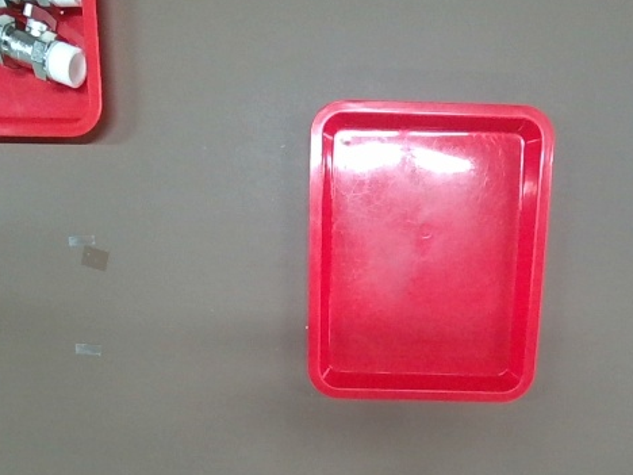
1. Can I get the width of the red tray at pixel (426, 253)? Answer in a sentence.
From the image, the width of the red tray at pixel (426, 253) is estimated at 26.3 centimetres.
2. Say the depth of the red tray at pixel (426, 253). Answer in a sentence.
The range from the camera to the red tray at pixel (426, 253) is 61.4 centimetres.
